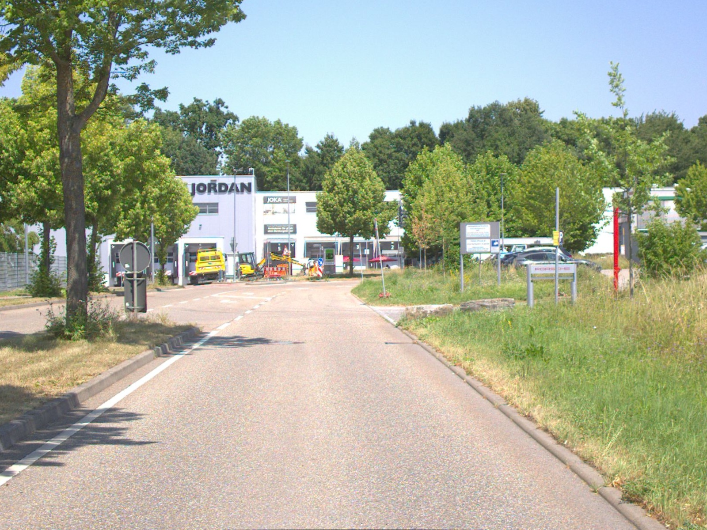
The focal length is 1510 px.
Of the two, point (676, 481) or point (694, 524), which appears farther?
point (676, 481)

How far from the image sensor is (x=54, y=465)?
34.4 feet

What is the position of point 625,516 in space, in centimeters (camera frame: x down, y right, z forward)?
(141, 154, 858)

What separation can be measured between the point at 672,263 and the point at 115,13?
19.4 meters

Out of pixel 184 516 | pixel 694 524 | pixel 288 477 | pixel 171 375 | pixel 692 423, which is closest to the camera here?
pixel 694 524

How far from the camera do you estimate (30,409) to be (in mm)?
12999

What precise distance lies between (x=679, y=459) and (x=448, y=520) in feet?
6.84

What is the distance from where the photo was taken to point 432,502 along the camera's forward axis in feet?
29.7

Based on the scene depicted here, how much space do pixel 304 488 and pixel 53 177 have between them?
43.6 metres

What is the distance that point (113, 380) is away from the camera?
16328mm

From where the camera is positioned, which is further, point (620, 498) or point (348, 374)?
point (348, 374)

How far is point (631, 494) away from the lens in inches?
356

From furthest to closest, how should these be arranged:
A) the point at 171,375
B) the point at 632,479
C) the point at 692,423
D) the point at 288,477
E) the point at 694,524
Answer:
1. the point at 171,375
2. the point at 692,423
3. the point at 288,477
4. the point at 632,479
5. the point at 694,524

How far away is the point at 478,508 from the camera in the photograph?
8.90 m

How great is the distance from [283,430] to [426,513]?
411 cm

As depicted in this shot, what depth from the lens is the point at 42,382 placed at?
15663 mm

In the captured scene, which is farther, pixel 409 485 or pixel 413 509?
pixel 409 485

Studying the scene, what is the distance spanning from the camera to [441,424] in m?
13.3

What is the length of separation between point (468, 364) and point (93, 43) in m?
7.12

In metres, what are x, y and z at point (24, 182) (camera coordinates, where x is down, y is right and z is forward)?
(-2.90, -11.67, 53.58)

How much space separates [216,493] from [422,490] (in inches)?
50.4

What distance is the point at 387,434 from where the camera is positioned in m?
12.5

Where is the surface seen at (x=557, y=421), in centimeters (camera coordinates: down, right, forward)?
(128, 168, 1250)
